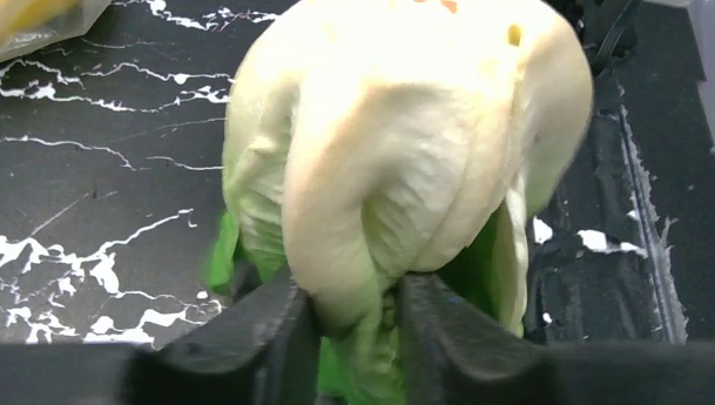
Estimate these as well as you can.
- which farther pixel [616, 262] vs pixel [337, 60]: Pixel [616, 262]
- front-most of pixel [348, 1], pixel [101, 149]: Pixel [348, 1]
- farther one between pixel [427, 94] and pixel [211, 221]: Pixel [211, 221]
